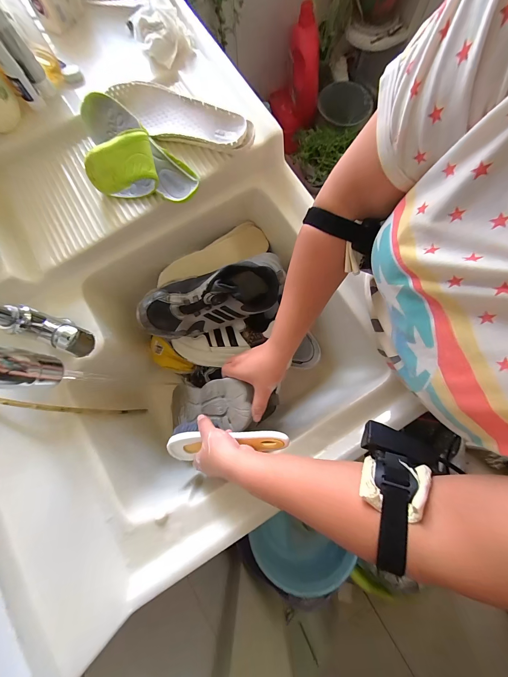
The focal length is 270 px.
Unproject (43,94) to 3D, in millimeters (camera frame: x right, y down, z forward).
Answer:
(-357, -415, 455)

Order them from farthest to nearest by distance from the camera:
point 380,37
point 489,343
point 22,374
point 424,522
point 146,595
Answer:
point 380,37 → point 146,595 → point 424,522 → point 489,343 → point 22,374

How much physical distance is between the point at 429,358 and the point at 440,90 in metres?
0.196

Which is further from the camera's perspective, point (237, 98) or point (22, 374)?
point (237, 98)

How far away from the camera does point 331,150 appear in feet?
4.052

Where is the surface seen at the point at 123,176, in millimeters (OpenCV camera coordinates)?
(-190, -236, 390)

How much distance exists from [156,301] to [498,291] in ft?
1.414

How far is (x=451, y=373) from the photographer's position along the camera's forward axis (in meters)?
0.216

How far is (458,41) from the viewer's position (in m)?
0.168

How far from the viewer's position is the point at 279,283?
1.392 ft

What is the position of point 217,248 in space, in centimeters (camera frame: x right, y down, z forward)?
(-6.9, -17.3, 51.1)

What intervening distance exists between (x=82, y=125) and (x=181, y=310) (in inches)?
13.91

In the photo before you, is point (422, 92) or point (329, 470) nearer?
point (422, 92)

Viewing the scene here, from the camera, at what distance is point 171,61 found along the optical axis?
0.460 meters

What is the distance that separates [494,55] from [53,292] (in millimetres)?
547

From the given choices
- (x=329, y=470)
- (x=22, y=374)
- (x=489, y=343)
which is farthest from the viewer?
(x=329, y=470)

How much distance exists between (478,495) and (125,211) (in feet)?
1.780

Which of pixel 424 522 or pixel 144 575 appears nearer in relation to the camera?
pixel 424 522

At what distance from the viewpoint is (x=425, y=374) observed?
24.2 cm

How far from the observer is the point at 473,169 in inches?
6.96

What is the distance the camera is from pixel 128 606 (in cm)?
34.2

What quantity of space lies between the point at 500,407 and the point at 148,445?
0.531 meters

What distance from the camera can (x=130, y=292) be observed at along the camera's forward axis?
519mm
